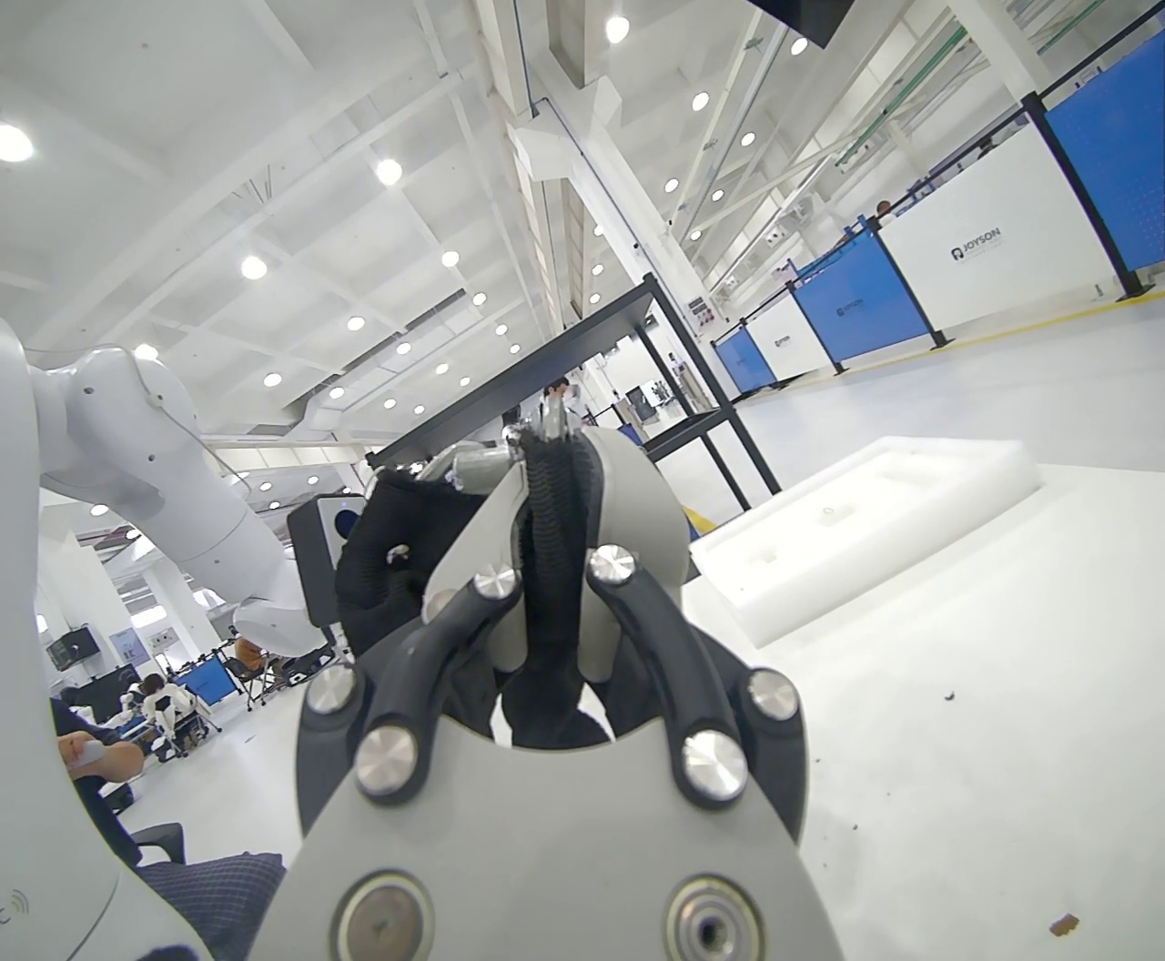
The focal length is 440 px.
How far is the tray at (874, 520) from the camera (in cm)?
40.5
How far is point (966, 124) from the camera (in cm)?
375.4
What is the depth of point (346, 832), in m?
0.059
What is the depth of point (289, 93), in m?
2.930
